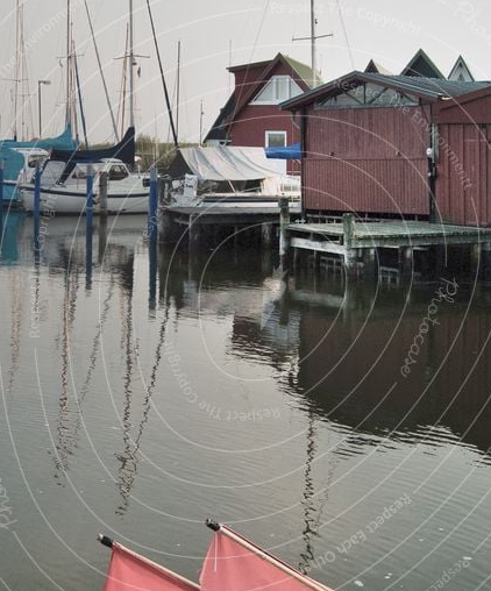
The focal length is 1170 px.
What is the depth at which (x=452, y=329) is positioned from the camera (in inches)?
569

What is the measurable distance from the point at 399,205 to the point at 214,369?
900 cm

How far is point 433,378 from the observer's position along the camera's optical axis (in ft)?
37.7

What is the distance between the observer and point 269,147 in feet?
96.9

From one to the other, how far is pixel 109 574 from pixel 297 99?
683 inches

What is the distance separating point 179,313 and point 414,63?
1909 cm

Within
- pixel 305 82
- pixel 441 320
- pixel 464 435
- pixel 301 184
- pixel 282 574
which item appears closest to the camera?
pixel 282 574

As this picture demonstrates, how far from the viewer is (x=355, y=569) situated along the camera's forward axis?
20.8ft

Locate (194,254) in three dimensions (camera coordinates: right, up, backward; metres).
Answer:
(-1.07, 0.87, -24.75)

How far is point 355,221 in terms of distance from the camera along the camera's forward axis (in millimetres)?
20631

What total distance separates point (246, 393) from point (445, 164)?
957cm

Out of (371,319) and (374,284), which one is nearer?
(371,319)

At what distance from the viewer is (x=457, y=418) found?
9911 mm

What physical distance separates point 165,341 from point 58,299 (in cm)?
367

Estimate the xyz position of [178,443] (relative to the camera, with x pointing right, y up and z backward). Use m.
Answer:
(-0.51, -1.12, -8.82)

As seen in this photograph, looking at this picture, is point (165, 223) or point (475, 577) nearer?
point (475, 577)

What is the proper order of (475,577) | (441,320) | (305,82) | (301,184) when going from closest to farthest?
(475,577)
(441,320)
(301,184)
(305,82)

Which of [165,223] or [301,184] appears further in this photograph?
[165,223]

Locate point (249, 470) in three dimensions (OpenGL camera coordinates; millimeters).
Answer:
(28, -1232, -8173)

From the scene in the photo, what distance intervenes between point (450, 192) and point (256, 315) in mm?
5038

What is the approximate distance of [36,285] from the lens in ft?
60.2

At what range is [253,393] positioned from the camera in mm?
10777

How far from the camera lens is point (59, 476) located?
26.1 ft
